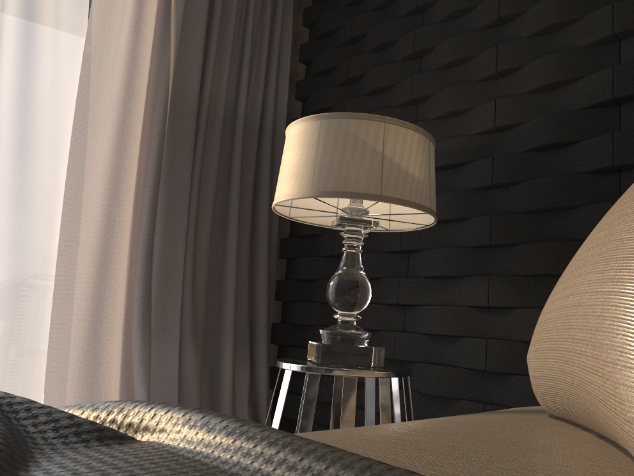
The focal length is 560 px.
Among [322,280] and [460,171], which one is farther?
[322,280]

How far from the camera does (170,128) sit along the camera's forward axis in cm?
245

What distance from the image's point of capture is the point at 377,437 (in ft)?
1.66

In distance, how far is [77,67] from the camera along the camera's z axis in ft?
7.29

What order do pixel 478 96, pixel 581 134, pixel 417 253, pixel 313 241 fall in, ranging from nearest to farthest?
pixel 581 134, pixel 478 96, pixel 417 253, pixel 313 241

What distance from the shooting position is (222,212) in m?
2.63

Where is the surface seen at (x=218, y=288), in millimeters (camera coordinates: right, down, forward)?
(-427, 219, 2533)

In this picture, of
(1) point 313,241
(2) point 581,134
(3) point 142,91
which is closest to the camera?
(2) point 581,134

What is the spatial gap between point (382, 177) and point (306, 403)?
22.6 inches

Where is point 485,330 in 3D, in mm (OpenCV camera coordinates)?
(542, 299, 1774)

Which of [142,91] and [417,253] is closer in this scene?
[417,253]

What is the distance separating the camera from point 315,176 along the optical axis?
141 centimetres

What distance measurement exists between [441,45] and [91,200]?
1434 millimetres

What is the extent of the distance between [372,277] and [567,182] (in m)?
0.85

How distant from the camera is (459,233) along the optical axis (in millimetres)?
1914

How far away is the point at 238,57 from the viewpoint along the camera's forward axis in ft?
9.11

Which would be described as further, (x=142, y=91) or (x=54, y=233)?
(x=142, y=91)

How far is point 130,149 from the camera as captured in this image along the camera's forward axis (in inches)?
89.0

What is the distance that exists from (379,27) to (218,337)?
4.88ft

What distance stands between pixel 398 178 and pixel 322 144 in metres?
0.21

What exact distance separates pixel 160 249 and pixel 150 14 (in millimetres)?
953

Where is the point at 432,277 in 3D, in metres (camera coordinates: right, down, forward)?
(0.41, 0.14, 1.97)

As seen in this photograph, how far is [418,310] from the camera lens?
6.54 feet
